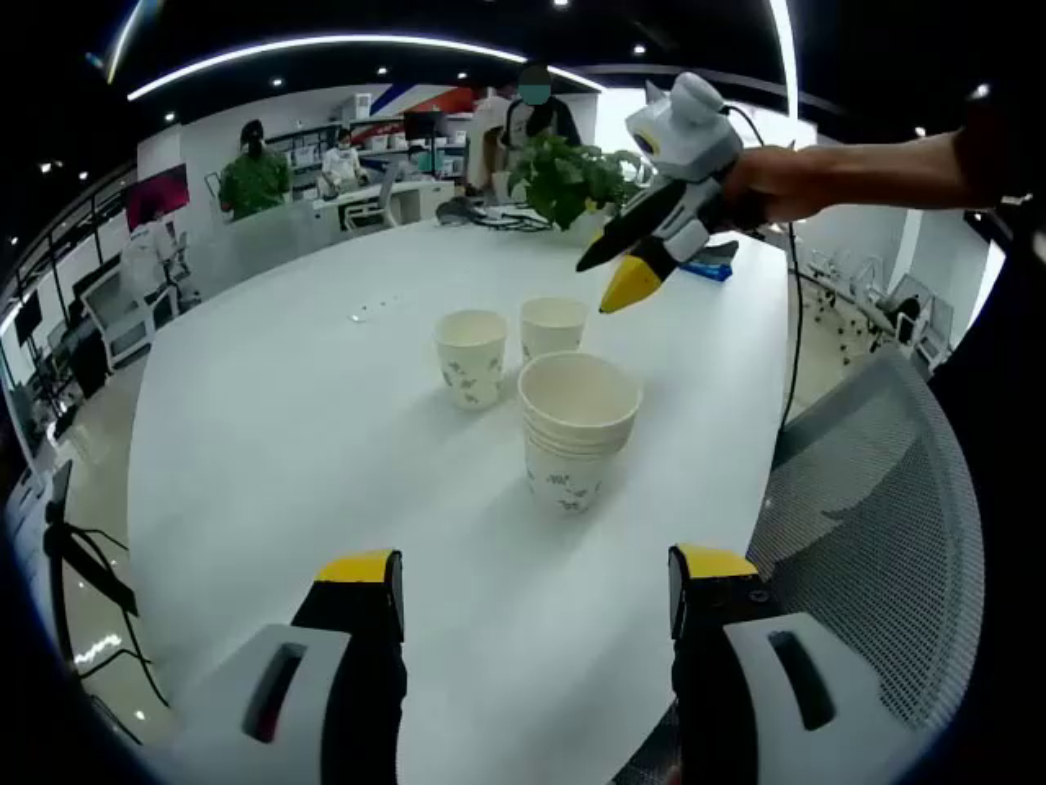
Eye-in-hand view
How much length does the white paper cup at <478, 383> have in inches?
4 in

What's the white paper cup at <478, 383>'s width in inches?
2 in

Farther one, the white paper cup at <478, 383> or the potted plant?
The potted plant

